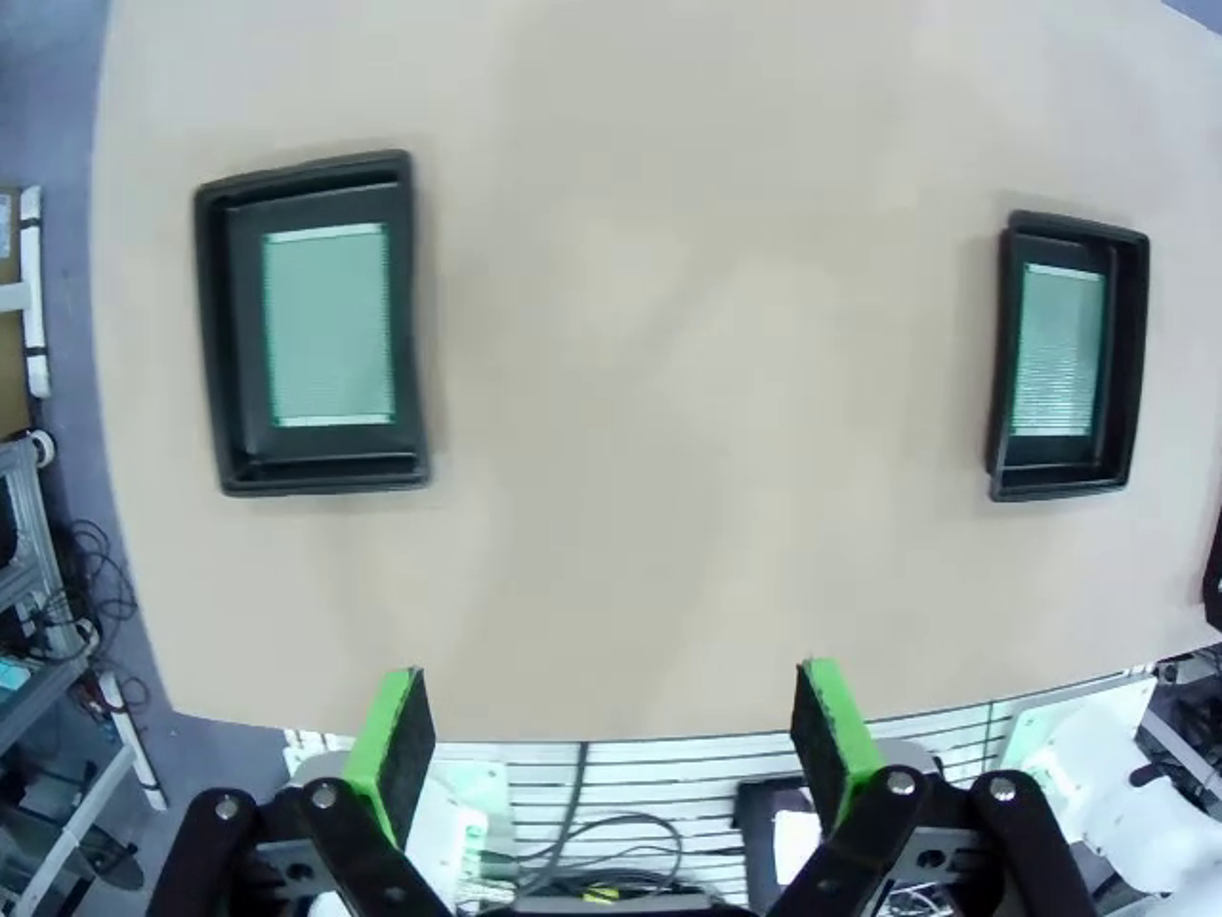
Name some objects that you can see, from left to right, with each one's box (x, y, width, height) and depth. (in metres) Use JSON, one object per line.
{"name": "metal frame", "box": [0, 437, 90, 318], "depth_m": 1.140}
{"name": "metal frame", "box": [97, 669, 71, 143], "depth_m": 1.448}
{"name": "black plastic tray", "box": [195, 151, 235, 346], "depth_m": 0.401}
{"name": "green rectangular sheet", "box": [263, 224, 132, 204], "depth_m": 0.377}
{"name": "black plastic tray", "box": [985, 210, 164, 292], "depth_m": 0.426}
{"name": "green rectangular sheet", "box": [1010, 264, 96, 173], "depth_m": 0.416}

